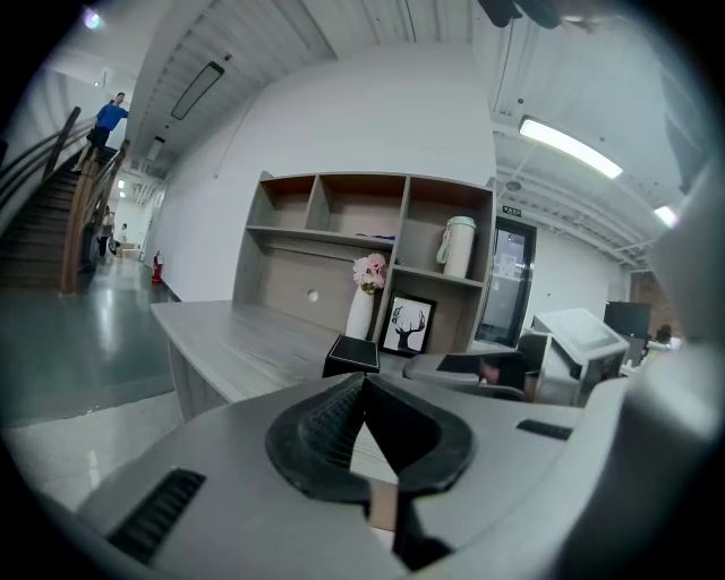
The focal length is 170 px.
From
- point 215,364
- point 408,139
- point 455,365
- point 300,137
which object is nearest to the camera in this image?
point 455,365

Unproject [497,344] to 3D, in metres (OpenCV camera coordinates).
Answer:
(2.534, 1.027, 2.574)

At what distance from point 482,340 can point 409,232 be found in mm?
3205

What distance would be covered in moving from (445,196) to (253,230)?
0.74 m

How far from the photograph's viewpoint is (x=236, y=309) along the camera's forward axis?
22.70 inches

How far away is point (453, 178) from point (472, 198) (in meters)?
0.15

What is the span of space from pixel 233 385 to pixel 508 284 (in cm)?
374.1

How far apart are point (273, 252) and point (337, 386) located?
2.542 ft

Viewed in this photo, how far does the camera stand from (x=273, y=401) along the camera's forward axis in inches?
2.50

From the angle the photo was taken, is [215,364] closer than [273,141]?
Yes

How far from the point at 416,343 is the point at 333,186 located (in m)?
0.63

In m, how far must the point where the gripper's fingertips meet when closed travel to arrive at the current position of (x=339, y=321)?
0.54

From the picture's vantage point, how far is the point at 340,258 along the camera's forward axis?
629mm

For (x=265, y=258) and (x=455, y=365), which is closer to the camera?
(x=455, y=365)

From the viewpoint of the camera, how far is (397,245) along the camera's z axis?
446 mm

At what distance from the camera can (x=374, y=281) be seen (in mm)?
484

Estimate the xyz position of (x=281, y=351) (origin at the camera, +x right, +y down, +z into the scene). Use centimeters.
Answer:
(-19.6, 15.5, 38.9)

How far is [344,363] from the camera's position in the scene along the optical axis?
0.25 meters

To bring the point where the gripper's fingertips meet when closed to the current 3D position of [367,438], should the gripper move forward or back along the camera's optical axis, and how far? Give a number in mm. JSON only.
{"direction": "forward", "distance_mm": 85}

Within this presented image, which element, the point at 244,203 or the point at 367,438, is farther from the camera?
the point at 244,203

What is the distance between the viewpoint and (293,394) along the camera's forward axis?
0.240 ft

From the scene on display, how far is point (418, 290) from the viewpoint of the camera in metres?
0.55

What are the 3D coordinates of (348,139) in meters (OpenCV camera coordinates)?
(-0.058, -0.714, 0.659)

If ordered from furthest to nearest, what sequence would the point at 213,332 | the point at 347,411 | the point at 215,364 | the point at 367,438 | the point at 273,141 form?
the point at 273,141 → the point at 213,332 → the point at 215,364 → the point at 367,438 → the point at 347,411

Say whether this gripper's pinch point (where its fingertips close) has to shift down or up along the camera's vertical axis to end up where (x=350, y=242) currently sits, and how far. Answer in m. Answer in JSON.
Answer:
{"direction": "up", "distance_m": 0.209}

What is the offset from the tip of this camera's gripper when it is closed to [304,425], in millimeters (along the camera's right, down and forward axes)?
(-28, -4, -59)

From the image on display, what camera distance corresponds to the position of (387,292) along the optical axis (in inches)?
18.60
